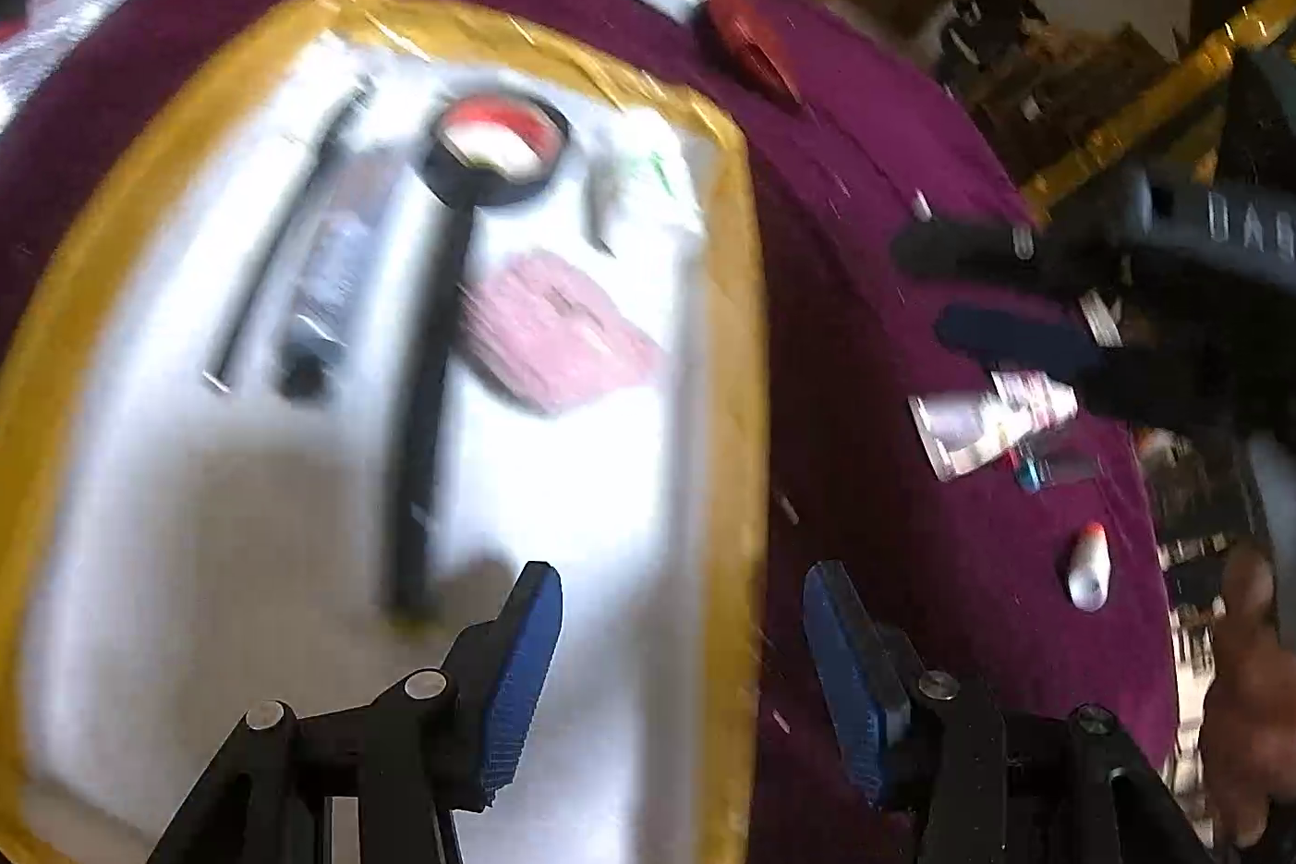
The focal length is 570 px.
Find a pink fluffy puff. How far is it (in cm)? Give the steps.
Position in the image: (556, 334)
Edges: (486, 276), (605, 395)
Size in pixels = sqrt((605 - 486)**2 + (395 - 276)**2) = 168 px
Real size ~ 5.0 cm
Depth = focal length * real size / size in pixels = 570 * 5.0 / 168 = 17.0 cm
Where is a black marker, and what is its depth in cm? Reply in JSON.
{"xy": [431, 399], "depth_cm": 14.6}
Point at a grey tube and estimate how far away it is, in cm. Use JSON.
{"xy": [334, 270], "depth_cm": 13.5}
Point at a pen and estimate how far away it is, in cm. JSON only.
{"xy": [272, 248], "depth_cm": 13.9}
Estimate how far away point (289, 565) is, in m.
0.117
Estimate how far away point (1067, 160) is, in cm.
177.3
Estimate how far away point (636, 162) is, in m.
0.191
